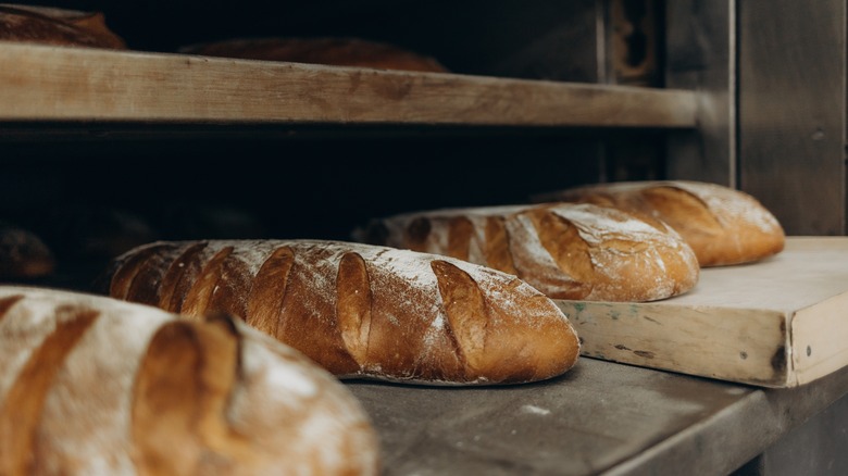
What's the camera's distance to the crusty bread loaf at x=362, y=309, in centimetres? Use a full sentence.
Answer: Seen from the camera, the crusty bread loaf at x=362, y=309 lies at a depth of 64.1 centimetres.
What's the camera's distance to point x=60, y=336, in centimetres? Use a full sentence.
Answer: Seen from the camera, point x=60, y=336 lies at a depth of 49.6 centimetres.
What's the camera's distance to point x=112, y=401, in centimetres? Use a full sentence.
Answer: Seen from the camera, point x=112, y=401 lies at a depth of 46.5 centimetres.
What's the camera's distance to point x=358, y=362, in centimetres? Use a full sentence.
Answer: Seen from the camera, point x=358, y=362 lies at a depth of 63.6 centimetres.
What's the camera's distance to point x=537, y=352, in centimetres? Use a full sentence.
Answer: Seen from the camera, point x=537, y=352 lies at a depth of 62.4 centimetres.
